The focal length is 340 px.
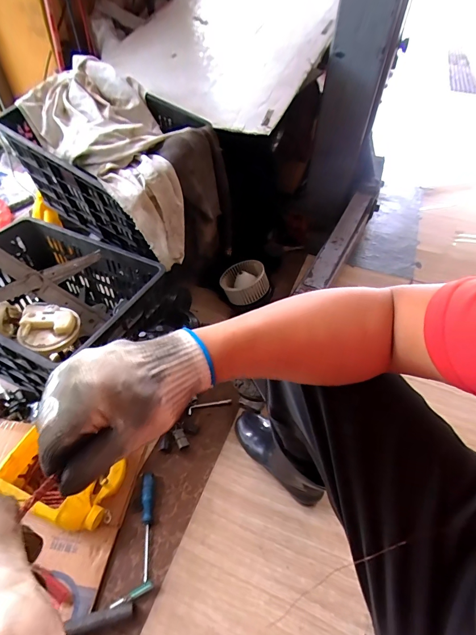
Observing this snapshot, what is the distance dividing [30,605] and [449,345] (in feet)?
1.027

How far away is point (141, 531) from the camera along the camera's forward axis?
27.06 inches

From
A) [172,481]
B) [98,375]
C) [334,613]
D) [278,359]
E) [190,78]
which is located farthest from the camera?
[190,78]

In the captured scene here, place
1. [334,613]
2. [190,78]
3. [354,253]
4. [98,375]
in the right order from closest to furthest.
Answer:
1. [98,375]
2. [334,613]
3. [190,78]
4. [354,253]

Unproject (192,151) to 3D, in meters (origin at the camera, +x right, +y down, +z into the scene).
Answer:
(-0.112, -0.408, 0.823)

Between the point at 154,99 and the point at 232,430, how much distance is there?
0.906 metres

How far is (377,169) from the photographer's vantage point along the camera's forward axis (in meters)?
1.716

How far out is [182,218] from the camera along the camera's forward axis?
0.856 metres

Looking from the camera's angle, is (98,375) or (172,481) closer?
(98,375)

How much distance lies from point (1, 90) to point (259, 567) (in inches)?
77.44

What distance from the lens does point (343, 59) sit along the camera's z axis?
3.634ft

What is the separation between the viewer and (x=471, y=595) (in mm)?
321

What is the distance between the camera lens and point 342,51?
1.048 metres

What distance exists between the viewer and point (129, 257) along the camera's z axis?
33.24 inches

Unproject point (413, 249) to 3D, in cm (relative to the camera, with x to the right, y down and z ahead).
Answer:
(80.1, -31.0, 153.2)

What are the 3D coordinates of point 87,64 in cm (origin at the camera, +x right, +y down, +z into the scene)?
(-41.4, -69.8, 92.5)

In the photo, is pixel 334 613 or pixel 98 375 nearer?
pixel 98 375

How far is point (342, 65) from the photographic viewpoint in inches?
43.91

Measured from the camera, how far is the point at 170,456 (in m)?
0.787

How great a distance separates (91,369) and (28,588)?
117 mm

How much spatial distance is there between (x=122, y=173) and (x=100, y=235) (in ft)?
0.997

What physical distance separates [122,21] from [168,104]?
2.485ft

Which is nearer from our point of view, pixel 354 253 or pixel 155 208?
pixel 155 208
